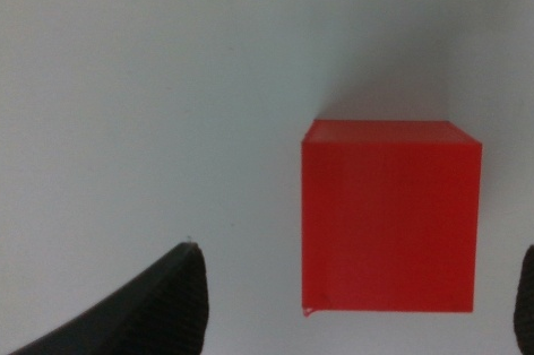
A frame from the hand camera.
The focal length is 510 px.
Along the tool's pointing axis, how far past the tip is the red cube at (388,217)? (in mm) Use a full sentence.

The forward offset of the red cube at (388,217) from the gripper's fingertips along the gripper's axis is 30 mm.

